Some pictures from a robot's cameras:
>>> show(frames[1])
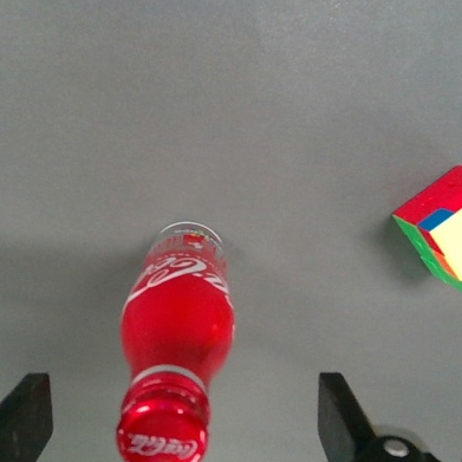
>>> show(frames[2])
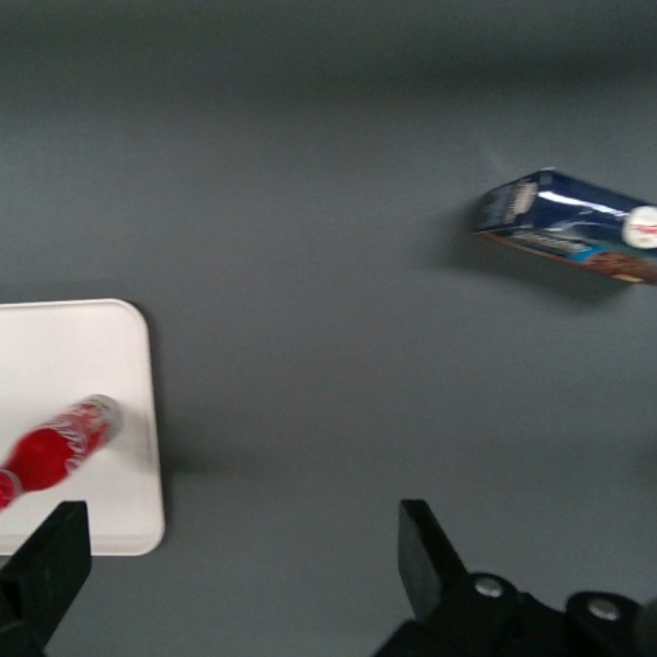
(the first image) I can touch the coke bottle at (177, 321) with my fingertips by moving 0.1 inches left, 0.5 inches up and 1.0 inches forward.
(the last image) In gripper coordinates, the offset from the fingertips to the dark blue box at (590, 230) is 9.2 inches right, 3.7 inches up and 9.0 inches forward.
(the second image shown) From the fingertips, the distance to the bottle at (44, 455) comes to 12.0 inches.
